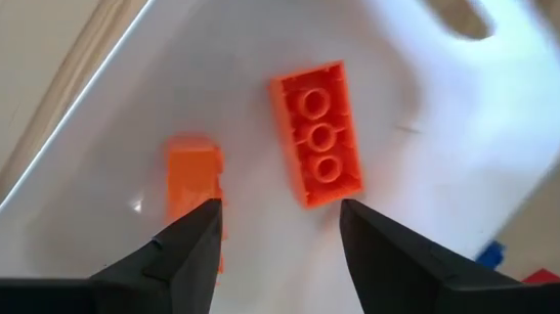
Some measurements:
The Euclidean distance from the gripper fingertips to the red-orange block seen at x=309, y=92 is 6 cm.
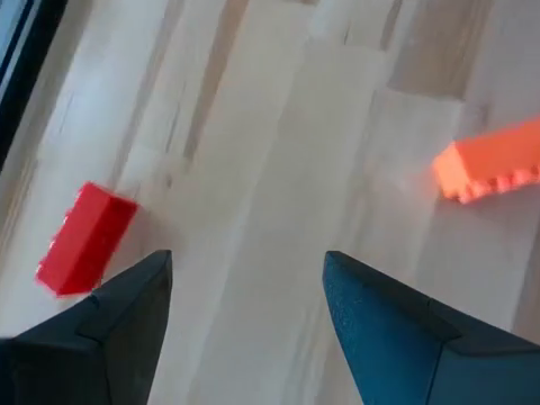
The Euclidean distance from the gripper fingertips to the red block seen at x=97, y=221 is 12 cm.
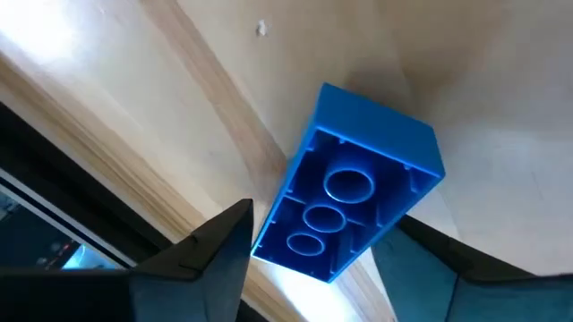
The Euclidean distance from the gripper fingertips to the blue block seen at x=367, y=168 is 5 cm.
